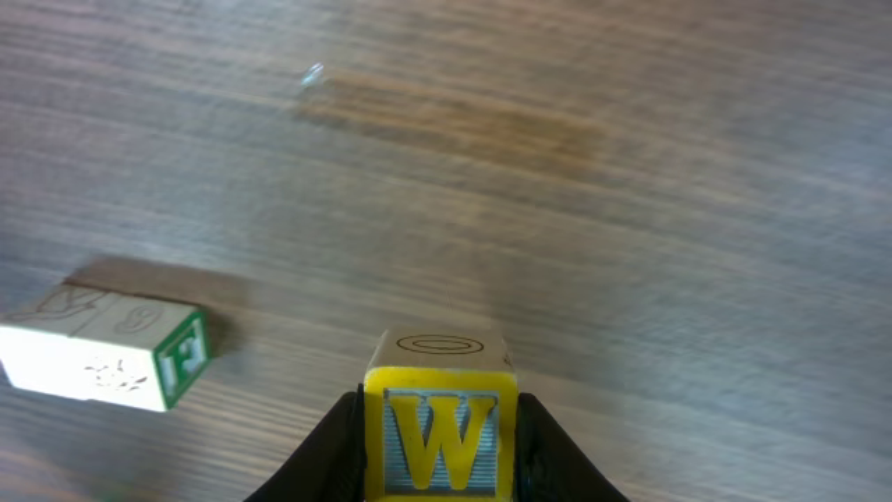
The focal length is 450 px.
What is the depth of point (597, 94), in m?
0.126
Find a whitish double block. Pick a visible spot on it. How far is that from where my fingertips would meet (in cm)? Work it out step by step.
Where the fingertips would meet: at (440, 415), depth ≈ 9.5 cm
Whitish double block: at (103, 346), depth ≈ 15.2 cm
Ahead = object depth - fingertip depth = 15.2 - 9.5 = 5.7 cm
Right of the fingertips ≈ -11.5 cm
Down from the fingertips ≈ -0.2 cm
Total distance = sqrt(ahead^2 + right^2 + down^2) = sqrt(5.7^2 + (-11.5)^2 + (-0.2)^2) = 12.8 cm
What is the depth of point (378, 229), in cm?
15.2
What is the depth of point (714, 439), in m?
0.174
